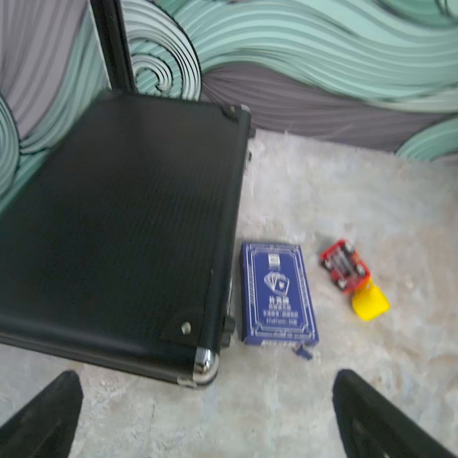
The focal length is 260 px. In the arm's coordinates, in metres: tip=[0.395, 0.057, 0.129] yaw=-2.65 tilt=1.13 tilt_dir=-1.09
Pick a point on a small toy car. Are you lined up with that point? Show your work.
Small toy car: at (342, 260)
Where the gripper would land if lowered straight down: (204, 413)
Error right in the picture ≈ 0.132 m
Error up in the picture ≈ 0.114 m
Picture right, in the arm's axes = (cos(yaw), sin(yaw)) = (cos(-2.65), sin(-2.65)) = (-0.882, -0.472)
Picture up, in the arm's axes = (-sin(yaw), cos(yaw)) = (0.472, -0.882)
Move = error right × picture right + error up × picture up = 0.132 × (-0.882, -0.472) + 0.114 × (0.472, -0.882) = (-0.063, -0.163) m
New position = tip + move = (0.395, 0.057) + (-0.063, -0.163) = (0.332, -0.106) m
Length of the move = √((-0.063)² + (-0.163)²) = 0.175 m
Lined up (within 0.02 m)? 0.175 ≥ 0.02, so no
